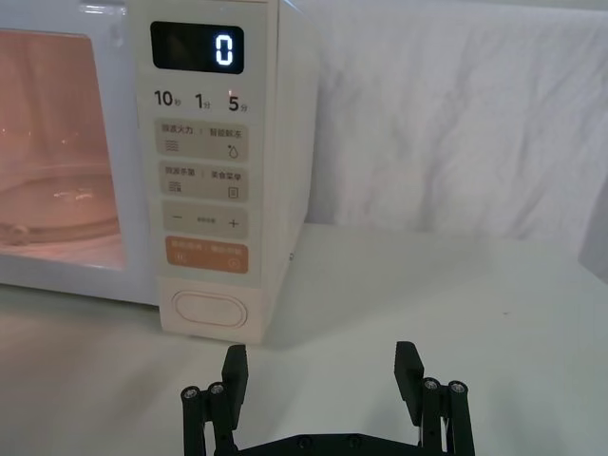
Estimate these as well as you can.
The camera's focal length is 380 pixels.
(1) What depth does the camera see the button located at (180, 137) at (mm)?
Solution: It's about 226 mm away.
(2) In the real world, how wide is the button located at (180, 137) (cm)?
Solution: The button located at (180, 137): about 2.2 cm.
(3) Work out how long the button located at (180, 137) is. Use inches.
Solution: I'd say 2.3 in.
